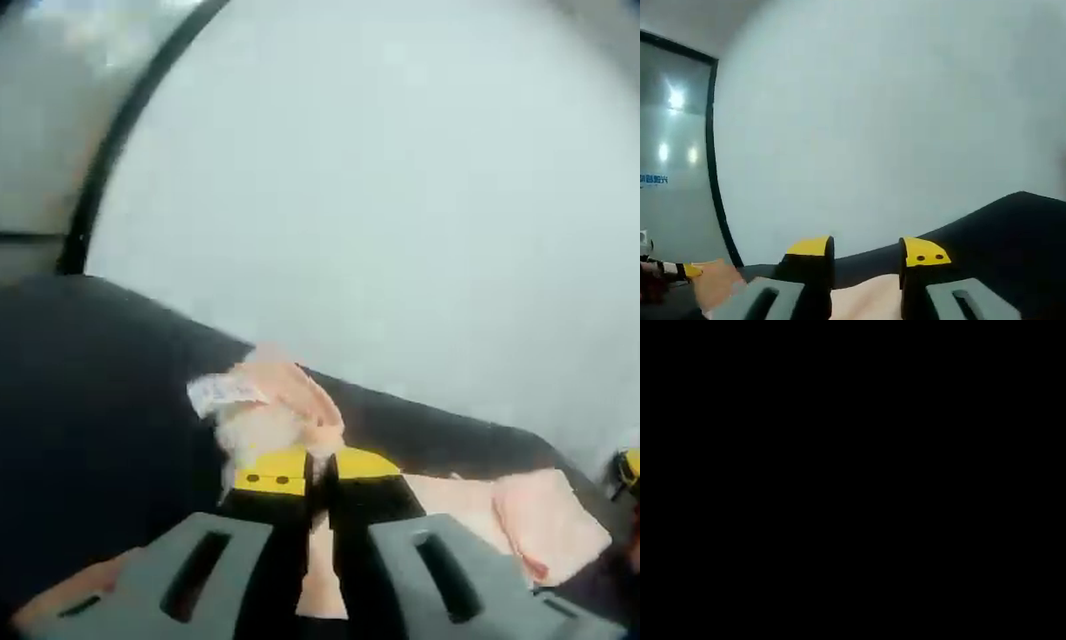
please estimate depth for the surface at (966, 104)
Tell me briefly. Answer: About 40.6 cm.
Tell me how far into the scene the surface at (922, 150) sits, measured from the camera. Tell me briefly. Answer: Roughly 45.1 cm.
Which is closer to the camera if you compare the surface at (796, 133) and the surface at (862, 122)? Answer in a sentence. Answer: It looks like the surface at (862, 122) is nearer.
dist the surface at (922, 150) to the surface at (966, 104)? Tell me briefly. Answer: roughly 18.0 cm
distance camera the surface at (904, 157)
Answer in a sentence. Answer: The camera is 46.8 cm from the surface at (904, 157).
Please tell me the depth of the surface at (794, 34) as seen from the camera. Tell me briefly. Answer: Roughly 65.6 cm from the viewpoint.
